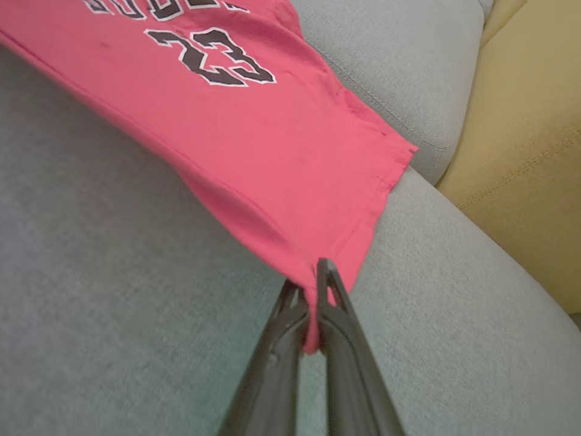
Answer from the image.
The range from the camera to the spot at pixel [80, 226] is 16 centimetres.
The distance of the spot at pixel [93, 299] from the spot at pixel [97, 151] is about 9 centimetres.
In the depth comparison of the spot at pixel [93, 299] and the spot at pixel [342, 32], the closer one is the spot at pixel [93, 299].
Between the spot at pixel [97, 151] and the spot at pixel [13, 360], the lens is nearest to the spot at pixel [13, 360].
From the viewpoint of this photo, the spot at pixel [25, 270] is 14 centimetres away.
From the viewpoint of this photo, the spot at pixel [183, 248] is 17 centimetres away.
